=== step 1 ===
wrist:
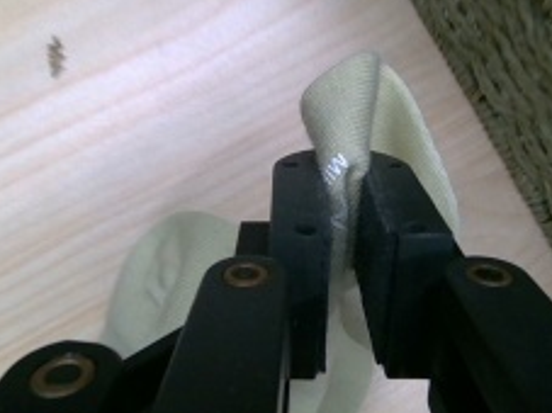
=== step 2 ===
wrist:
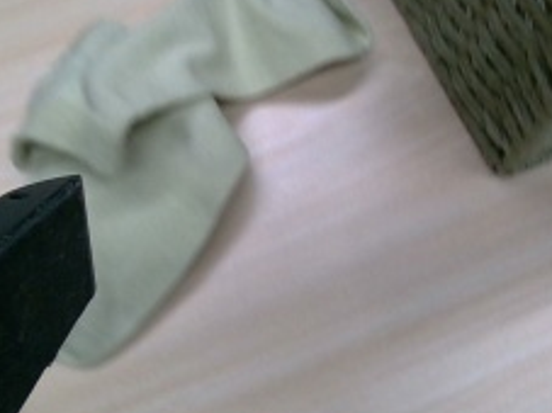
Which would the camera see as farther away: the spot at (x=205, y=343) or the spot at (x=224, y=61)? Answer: The spot at (x=224, y=61).
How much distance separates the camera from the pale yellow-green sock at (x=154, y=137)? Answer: Around 22.4cm.
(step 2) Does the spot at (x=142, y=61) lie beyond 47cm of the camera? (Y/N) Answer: N.
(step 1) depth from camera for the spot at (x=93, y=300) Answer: Around 20.2cm.
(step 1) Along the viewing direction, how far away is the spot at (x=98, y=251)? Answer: Around 20.3cm.
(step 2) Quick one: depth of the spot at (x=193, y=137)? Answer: Around 22.4cm.
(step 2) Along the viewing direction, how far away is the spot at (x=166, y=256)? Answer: Around 21.7cm.
